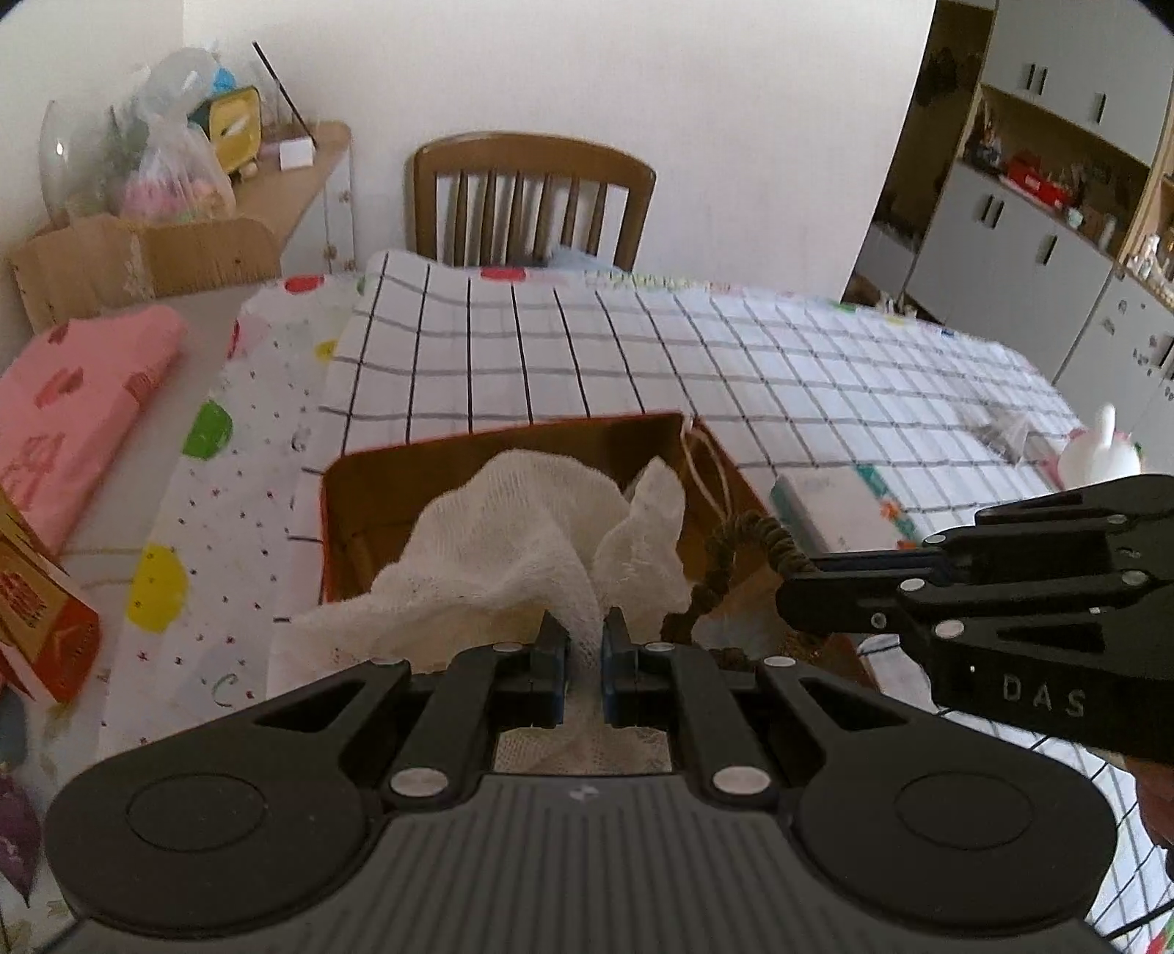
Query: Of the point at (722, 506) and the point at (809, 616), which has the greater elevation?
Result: The point at (809, 616).
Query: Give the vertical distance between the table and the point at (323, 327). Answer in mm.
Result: 0 millimeters.
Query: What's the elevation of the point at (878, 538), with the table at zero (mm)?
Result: 24 millimeters.
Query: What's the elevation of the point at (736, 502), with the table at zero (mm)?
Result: 51 millimeters.
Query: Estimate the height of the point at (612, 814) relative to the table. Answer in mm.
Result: 164 millimeters.
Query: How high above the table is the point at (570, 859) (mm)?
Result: 168 millimeters.
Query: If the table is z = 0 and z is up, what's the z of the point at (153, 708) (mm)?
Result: 0 millimeters.
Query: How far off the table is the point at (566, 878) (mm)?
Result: 169 millimeters.
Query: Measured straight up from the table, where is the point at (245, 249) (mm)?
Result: 28 millimeters.
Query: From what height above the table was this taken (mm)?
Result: 226 millimeters.
